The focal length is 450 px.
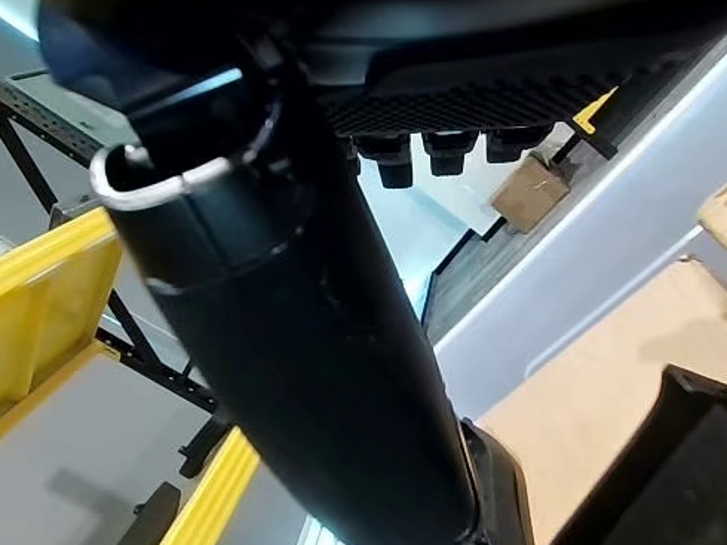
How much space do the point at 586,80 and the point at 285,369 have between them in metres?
0.052

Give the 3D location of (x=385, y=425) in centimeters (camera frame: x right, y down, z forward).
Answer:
(0.3, 2.2, 6.3)

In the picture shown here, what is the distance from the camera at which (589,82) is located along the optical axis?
56mm

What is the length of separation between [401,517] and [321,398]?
2.8 cm

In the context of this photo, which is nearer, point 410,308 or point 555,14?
point 555,14

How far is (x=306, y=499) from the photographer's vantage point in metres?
0.069

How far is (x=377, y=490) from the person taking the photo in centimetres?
6.7

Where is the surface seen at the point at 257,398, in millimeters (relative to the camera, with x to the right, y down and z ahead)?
(-14, 16, 59)

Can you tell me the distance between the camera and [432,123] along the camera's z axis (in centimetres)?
7.0

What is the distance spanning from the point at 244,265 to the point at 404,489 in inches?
1.68

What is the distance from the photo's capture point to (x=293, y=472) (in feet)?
0.217

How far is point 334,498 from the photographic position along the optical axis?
67mm

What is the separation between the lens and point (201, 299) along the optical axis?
5.4 centimetres

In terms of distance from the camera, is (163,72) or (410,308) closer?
(163,72)

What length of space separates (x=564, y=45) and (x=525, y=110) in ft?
0.046

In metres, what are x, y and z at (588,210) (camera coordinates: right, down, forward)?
(0.170, -0.048, 0.330)

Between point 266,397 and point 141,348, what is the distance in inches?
35.80

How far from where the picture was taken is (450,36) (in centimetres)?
4.9

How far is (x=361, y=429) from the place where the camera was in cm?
6.2

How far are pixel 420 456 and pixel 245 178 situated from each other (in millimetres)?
47
